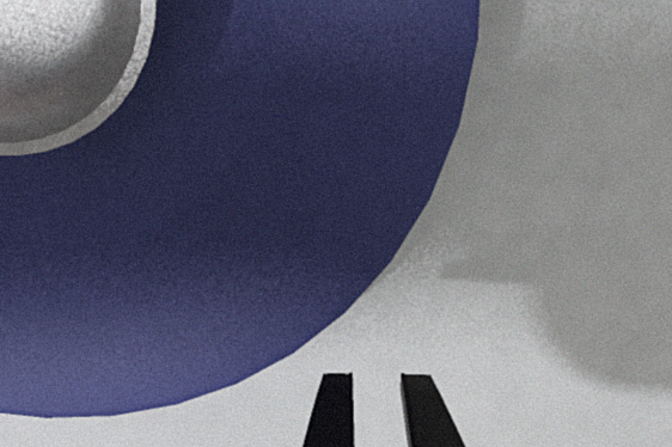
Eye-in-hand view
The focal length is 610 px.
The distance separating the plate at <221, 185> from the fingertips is 6.9 centimeters.
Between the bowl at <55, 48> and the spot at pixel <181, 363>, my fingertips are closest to the spot at pixel <181, 363>.
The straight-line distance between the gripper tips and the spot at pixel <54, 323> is 10.0 centimeters.
